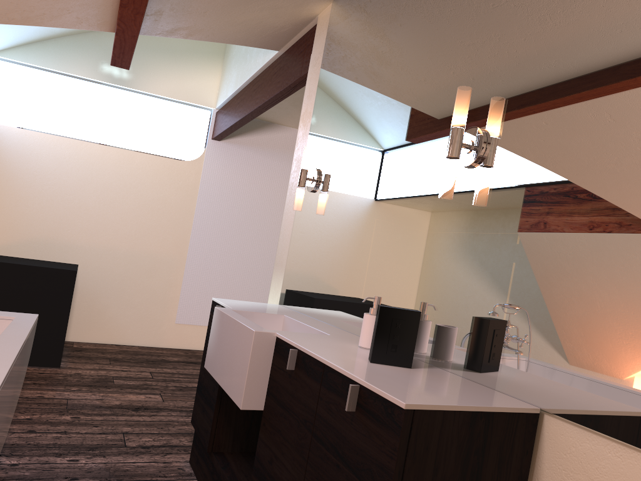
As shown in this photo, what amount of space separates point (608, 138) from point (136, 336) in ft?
16.9

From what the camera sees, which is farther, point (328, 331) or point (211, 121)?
point (211, 121)

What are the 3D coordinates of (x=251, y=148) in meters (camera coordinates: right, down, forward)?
(-0.74, -1.22, 5.94)

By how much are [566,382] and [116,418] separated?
2.86 meters

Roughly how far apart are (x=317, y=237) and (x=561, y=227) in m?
1.46

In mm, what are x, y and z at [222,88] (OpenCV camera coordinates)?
(-992, -1762, 5616)

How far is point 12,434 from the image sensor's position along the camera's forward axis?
113 inches

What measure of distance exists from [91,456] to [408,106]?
2.23 m

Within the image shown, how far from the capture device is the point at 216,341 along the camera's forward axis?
7.55 ft

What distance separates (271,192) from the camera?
6.04 meters

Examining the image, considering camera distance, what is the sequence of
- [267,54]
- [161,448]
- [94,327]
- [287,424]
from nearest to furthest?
1. [287,424]
2. [161,448]
3. [267,54]
4. [94,327]

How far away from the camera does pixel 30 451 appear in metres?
2.71

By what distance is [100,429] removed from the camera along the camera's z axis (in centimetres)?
314

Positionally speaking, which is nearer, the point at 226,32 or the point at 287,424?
the point at 287,424

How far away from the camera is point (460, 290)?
5.25ft

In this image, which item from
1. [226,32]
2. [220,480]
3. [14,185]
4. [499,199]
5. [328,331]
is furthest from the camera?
[14,185]

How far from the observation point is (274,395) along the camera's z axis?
1820 millimetres

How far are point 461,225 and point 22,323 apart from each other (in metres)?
1.94

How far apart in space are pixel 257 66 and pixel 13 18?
7.73 ft

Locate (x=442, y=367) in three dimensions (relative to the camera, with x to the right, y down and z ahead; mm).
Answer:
(358, 306, 1622)

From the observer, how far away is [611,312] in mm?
1143

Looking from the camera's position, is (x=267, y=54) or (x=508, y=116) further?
(x=267, y=54)

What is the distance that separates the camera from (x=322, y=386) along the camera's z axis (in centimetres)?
150
